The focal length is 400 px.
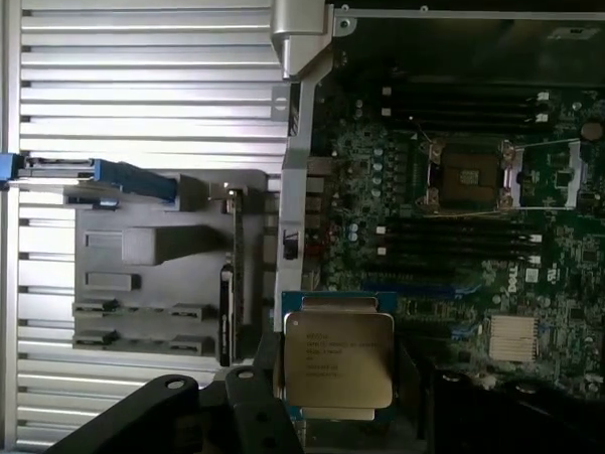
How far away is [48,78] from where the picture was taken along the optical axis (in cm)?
45.9

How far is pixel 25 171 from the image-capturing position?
29.5 cm

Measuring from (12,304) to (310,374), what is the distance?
480mm

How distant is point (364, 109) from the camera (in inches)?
15.87

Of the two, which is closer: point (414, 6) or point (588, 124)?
point (414, 6)

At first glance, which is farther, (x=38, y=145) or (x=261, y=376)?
(x=38, y=145)

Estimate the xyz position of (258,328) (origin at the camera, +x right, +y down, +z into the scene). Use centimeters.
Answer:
(-4.8, 11.0, 42.8)

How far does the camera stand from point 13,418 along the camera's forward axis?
46.7 centimetres

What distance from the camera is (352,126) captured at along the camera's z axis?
1.330 feet

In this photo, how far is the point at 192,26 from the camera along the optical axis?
43.9 centimetres

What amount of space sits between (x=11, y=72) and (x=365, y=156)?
0.42m

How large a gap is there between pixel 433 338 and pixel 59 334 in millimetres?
423

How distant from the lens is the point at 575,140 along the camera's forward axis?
0.38 meters

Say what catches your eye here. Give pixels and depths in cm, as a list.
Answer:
- cpu (338, 361): 13.6 cm

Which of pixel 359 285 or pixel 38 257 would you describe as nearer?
pixel 359 285

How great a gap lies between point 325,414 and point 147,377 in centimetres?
37.4

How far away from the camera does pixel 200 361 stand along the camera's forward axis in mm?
437

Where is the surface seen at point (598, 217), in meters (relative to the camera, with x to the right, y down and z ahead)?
(0.293, -0.009, 0.386)
